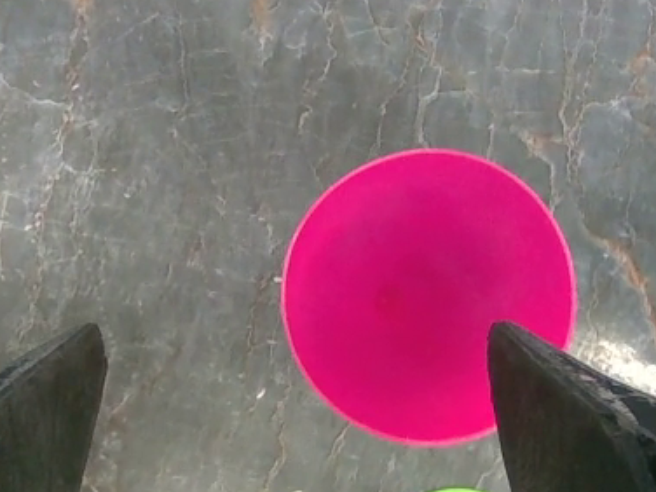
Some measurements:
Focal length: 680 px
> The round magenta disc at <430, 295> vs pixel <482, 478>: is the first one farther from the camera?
no
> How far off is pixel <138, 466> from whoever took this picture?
34.4 cm
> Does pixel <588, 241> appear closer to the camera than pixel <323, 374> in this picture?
no
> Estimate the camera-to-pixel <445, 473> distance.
34.8 cm
